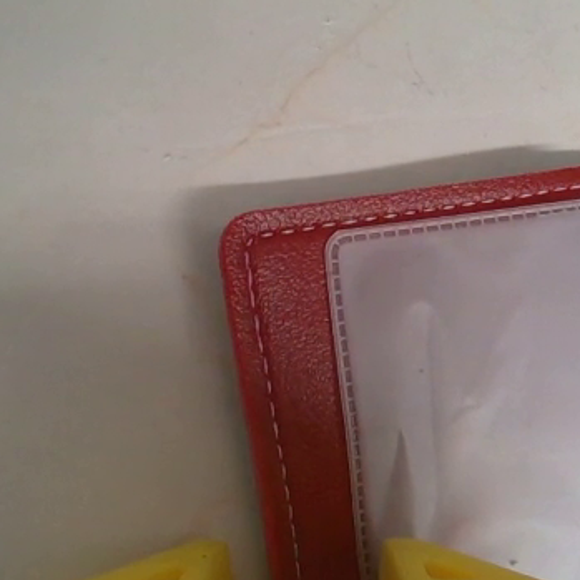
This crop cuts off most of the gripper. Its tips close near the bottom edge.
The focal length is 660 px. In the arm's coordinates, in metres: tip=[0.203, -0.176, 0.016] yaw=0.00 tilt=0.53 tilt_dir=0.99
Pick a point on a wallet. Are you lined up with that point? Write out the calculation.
Wallet: pixel (552, 374)
Where the gripper would land: (304, 571)
Offset right in the image ~ 0.040 m
Offset up in the image ~ 0.026 m
Image right, in the arm's axes = (cos(yaw), sin(yaw)) = (cos(0.00), sin(0.00)) = (1.000, 0.000)
Image up, in the arm's axes = (-sin(yaw), cos(yaw)) = (0.000, 1.000)
Move = offset right * image right + offset up * image up = 0.040 * (1.000, 0.000) + 0.026 * (0.000, 1.000) = (0.040, 0.026) m
Target = tip + move = (0.203, -0.176) + (0.040, 0.026) = (0.243, -0.150) m
Distance to move = sqrt(0.040**2 + 0.026**2) = 0.048 m
Lined up (within 0.02 m)? 0.048 >= 0.02, so no
